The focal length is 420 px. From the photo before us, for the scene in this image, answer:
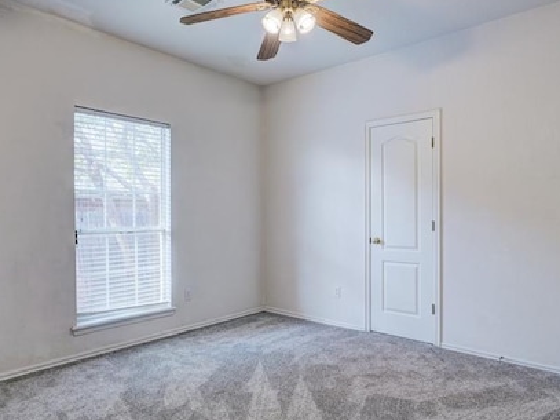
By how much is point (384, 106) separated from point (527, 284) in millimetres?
2058

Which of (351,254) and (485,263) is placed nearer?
(485,263)

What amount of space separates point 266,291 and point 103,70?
3.03 m

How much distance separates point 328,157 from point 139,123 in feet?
6.53

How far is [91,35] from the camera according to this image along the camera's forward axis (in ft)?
12.0

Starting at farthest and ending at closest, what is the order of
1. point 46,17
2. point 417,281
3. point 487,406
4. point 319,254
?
point 319,254 → point 417,281 → point 46,17 → point 487,406

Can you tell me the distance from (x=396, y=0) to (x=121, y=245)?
3.09 m

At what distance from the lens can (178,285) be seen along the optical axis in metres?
4.32

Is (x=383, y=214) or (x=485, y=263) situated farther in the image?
(x=383, y=214)

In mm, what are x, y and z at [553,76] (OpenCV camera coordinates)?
(2096, -1021, 3253)

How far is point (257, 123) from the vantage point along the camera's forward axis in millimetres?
5260

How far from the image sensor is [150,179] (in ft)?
13.6

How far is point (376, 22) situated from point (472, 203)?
5.69 feet

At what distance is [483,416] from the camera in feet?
8.36

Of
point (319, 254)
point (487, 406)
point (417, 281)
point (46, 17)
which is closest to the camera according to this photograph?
point (487, 406)

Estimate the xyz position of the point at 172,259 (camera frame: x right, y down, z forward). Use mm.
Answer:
(-1083, 501, 4287)

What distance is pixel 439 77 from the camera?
12.6 feet

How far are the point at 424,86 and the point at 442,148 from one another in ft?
2.01

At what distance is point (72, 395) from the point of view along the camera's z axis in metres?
2.87

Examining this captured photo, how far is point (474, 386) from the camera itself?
9.80ft

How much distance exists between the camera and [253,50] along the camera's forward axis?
162 inches

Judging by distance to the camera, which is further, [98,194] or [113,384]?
[98,194]

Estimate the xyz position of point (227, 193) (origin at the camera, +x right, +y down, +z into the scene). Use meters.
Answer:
(-0.60, -0.19, 4.87)
